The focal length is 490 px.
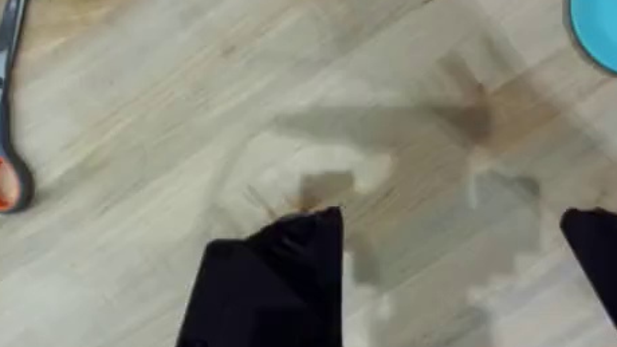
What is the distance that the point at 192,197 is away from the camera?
41.2 cm

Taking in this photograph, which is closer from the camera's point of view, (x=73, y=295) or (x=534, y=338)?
(x=534, y=338)

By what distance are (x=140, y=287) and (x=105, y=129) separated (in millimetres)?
135

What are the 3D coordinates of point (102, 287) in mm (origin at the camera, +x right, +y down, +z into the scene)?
(-171, 96, 419)

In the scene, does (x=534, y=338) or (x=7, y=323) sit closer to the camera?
(x=534, y=338)

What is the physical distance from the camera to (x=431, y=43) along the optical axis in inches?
15.43

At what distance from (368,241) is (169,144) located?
18.3 cm

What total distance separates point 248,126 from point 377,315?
7.40 inches

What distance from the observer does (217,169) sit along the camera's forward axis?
410 mm

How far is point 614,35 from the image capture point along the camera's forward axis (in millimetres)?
371

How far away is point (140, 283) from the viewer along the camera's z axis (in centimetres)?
41.6

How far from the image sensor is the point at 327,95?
15.75 inches

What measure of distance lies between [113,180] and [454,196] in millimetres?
282

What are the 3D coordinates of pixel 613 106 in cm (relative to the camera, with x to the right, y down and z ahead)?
(24.4, -5.4, 37.6)

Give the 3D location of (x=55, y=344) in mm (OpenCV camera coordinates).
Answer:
(-211, 145, 423)

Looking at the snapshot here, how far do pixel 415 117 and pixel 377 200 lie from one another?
2.92 inches

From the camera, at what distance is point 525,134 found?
0.384 metres

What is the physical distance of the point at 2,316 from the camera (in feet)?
1.403

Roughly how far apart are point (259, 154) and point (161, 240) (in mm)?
109

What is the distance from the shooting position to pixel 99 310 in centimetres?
41.9
